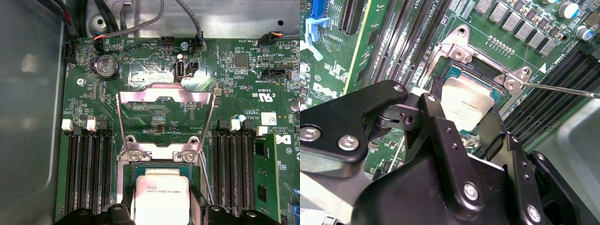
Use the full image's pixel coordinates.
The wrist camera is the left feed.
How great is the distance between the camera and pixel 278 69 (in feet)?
0.509

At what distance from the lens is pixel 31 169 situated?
5.19 inches

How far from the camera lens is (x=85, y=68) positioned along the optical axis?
17.1 cm

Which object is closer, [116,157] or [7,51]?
[7,51]

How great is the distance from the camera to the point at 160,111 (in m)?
0.165

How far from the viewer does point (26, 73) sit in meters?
0.124

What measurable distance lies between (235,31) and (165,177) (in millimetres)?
157

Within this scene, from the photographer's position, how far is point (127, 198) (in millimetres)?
125

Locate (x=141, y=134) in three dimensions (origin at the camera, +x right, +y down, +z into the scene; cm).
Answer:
(-0.7, 1.7, 16.3)

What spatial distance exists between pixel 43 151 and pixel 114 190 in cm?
6.5

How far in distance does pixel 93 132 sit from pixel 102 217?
7.3 centimetres

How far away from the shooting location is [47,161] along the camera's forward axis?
0.493 feet

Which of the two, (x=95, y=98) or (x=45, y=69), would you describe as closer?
(x=45, y=69)

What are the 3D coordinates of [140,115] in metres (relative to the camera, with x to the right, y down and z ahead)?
(-0.009, 0.001, 0.165)

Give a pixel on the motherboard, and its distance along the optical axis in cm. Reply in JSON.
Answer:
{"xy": [141, 70], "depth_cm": 16.9}

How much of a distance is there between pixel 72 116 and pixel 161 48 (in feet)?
0.337

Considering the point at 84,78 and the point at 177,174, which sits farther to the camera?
the point at 84,78

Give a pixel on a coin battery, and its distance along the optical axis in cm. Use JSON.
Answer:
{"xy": [105, 65], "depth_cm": 16.4}

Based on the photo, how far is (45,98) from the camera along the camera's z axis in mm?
146
